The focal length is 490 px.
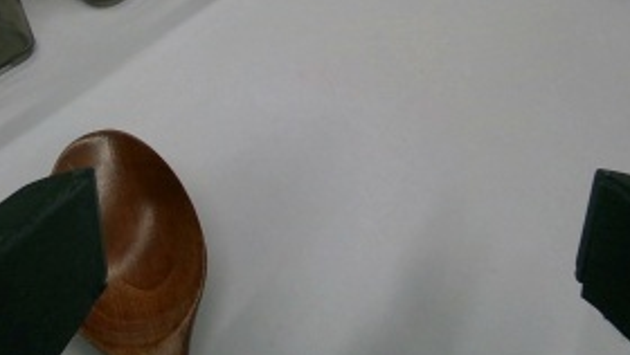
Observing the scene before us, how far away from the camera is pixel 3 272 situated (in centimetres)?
6.1

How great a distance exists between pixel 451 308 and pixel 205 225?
0.258ft

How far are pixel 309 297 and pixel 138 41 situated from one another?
0.130 metres

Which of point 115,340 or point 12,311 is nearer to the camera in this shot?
point 12,311

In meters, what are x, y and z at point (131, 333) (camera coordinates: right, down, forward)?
(-0.045, 0.039, 0.121)

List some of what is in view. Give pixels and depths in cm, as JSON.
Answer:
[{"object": "brown wooden spoon", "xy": [140, 255], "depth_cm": 13.6}]

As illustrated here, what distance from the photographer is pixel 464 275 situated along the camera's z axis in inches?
6.12

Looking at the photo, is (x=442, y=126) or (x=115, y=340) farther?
(x=442, y=126)

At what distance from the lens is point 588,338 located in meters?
0.148

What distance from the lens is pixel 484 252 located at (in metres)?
0.161

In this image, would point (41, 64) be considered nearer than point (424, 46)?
Yes

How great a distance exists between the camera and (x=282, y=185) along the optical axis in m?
0.167

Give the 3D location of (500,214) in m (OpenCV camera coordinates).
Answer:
(0.064, 0.013, 0.171)

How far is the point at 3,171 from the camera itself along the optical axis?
0.155 meters

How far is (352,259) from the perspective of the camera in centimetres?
15.3

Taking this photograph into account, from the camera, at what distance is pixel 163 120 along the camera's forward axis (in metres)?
0.177

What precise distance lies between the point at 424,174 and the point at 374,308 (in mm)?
55

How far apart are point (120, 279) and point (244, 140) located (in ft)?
0.218
